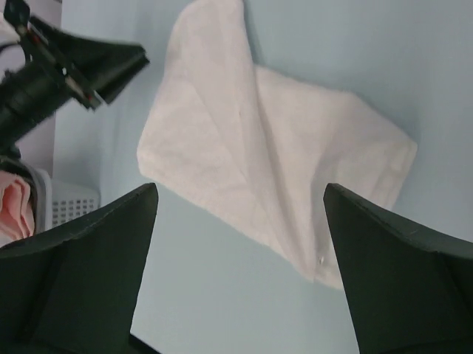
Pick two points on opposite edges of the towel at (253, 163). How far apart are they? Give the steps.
True span ≈ 19.3 cm
Endpoints: (219, 218), (305, 82)
Apparent span = sqrt((305 - 219)^2 + (218 - 82)^2) = 161 px
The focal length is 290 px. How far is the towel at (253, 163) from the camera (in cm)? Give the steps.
Depth = focal length * true span / apparent span = 290 * 19.3 / 161 = 34.8 cm
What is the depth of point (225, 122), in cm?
36.9
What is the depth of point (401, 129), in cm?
26.0
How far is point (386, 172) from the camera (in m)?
0.260
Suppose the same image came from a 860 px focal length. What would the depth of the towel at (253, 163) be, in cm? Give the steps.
Depth = focal length * true span / apparent span = 860 * 19.3 / 161 = 103.1 cm
